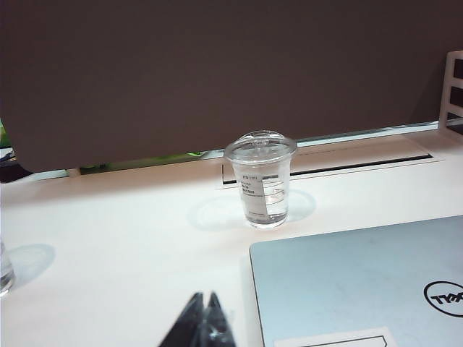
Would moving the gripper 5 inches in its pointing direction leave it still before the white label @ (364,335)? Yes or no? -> No
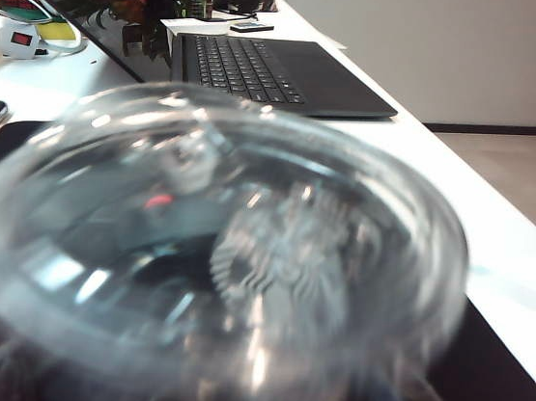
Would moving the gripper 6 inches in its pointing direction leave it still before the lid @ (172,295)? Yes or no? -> No
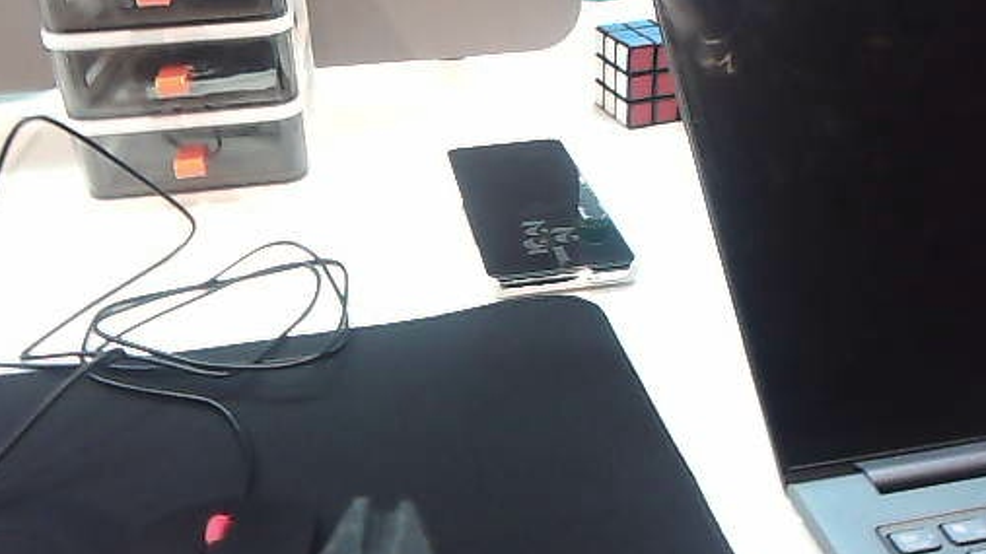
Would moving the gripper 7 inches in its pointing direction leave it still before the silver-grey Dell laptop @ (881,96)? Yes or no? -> Yes
